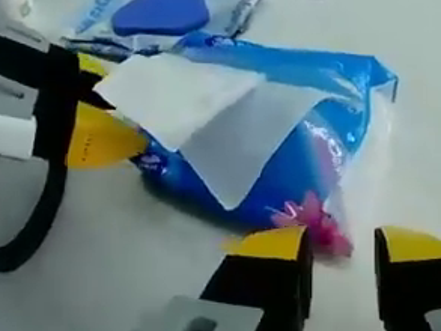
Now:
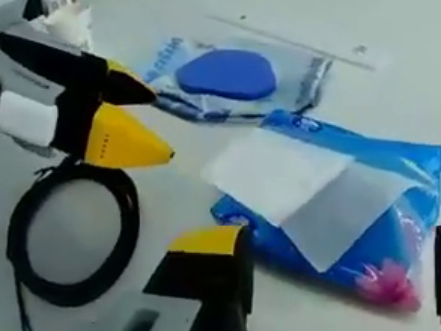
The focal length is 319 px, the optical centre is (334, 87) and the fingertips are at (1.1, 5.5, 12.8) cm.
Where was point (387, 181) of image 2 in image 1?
[302, 95]
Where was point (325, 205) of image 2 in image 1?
[231, 127]
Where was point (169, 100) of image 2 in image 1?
[101, 44]
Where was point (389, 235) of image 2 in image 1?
[301, 157]
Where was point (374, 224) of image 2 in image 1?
[282, 145]
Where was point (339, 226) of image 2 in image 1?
[247, 151]
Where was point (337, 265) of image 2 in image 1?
[248, 200]
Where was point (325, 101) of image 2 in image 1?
[255, 26]
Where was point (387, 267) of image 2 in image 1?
[307, 201]
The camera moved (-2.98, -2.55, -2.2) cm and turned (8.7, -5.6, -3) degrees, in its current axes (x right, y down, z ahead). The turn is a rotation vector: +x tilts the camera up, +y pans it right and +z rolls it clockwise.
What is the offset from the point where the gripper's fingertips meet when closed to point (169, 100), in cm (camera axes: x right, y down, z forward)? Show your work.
Same point in image 1: (101, 44)
Lens distortion: too large to triangulate
Estimated depth ≈ 28.9 cm
Right of the camera ≈ -16.6 cm
Down from the camera ≈ 1.3 cm
From the fingertips = (right, down, depth) - fingertips = (-16.6, 1.3, 28.9) - (1.1, 5.5, 12.8) = (-17.7, -4.2, 16.1) cm
Between the fingers? no
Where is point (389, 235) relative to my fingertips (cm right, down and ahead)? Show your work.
Same point in image 1: (301, 157)
Lens distortion: too large to triangulate
Estimated depth ≈ 14.5 cm
Right of the camera ≈ 2.7 cm
Down from the camera ≈ 7.4 cm
From the fingertips = (right, down, depth) - fingertips = (2.7, 7.4, 14.5) - (1.1, 5.5, 12.8) = (1.6, 1.9, 1.7) cm
Between the fingers? no
